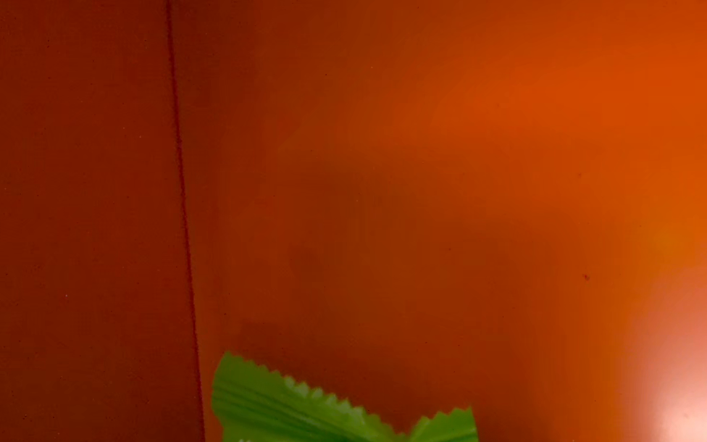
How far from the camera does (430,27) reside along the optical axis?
0.087 m

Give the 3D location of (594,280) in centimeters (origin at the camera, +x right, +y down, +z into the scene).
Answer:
(4.3, 1.0, 8.3)

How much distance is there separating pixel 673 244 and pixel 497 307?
0.032 meters

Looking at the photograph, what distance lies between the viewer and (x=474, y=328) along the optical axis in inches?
3.59

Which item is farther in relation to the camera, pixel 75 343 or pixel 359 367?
pixel 359 367

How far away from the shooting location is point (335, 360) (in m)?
0.101

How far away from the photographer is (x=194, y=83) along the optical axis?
10.2cm

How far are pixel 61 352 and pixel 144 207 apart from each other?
2.8 centimetres

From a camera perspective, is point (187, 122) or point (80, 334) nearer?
point (80, 334)

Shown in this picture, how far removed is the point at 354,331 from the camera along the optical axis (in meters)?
0.099

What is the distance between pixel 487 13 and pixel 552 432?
7.3 centimetres

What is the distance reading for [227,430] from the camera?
9.6 cm

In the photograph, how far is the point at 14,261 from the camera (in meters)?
0.070

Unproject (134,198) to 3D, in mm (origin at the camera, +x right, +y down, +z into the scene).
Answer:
(-38, -3, 92)

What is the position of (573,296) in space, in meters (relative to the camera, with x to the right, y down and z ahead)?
(0.040, 0.013, 0.085)

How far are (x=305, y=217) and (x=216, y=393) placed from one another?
37 mm

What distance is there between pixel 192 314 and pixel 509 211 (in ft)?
0.228

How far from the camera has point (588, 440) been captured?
87 millimetres

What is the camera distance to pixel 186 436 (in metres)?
0.106

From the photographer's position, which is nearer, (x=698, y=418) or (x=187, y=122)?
(x=698, y=418)

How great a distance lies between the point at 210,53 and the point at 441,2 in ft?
0.147
